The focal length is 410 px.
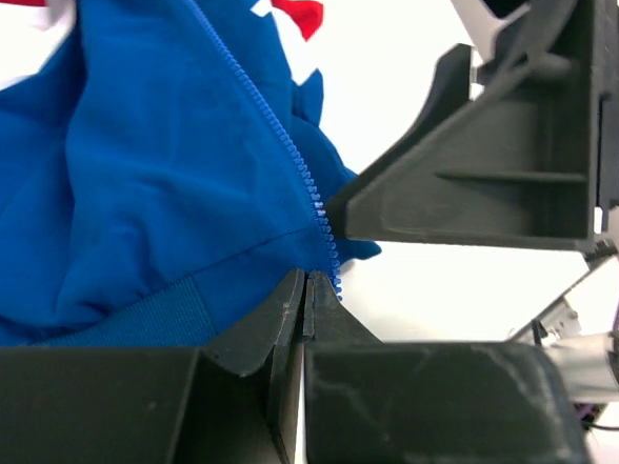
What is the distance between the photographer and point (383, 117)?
44.7 centimetres

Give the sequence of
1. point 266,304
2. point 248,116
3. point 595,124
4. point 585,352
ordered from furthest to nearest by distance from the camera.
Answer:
point 585,352
point 248,116
point 595,124
point 266,304

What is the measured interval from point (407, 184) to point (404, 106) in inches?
14.72

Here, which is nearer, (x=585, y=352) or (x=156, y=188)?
(x=156, y=188)

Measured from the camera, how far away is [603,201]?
13.1 centimetres

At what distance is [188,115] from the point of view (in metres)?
0.20

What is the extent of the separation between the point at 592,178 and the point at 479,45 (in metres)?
0.65

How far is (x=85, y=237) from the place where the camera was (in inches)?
7.59

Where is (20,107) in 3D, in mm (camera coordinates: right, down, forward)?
(-169, -73, 243)

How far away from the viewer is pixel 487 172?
0.445ft

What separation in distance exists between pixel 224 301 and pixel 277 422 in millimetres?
108

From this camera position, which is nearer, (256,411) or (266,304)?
(256,411)

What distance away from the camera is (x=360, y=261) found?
1.179 feet

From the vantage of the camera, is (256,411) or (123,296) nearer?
(256,411)

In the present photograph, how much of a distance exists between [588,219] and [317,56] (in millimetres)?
355

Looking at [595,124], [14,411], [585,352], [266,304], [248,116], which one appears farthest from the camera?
[585,352]

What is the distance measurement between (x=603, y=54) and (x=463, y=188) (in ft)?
0.21

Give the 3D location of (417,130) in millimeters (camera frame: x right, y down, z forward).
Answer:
(51, -48, 193)

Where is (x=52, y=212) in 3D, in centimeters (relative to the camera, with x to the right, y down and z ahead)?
(-13.8, -1.1, 22.3)

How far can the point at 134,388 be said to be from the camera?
33 mm

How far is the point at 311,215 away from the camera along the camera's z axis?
0.16m

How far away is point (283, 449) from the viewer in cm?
7.5

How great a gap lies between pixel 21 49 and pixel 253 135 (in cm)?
17.1
